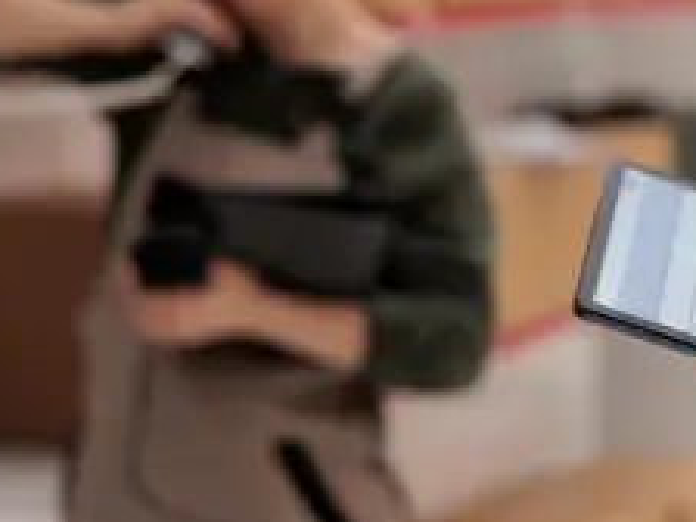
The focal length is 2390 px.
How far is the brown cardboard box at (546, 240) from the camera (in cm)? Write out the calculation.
Edges: (509, 165), (515, 336)
Real size ≈ 23.8 cm
Apparent size = √((515 - 509)² + (336 - 165)²) = 171 px
Depth = focal length · real size / apparent size = 2390 · 23.8 / 171 = 332.6 cm
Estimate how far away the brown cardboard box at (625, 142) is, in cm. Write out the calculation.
Edges: (585, 132), (677, 147)
Real size ≈ 14.7 cm
Apparent size = √((677 - 585)² + (147 - 132)²) = 93 px
Depth = focal length · real size / apparent size = 2390 · 14.7 / 93 = 377.8 cm
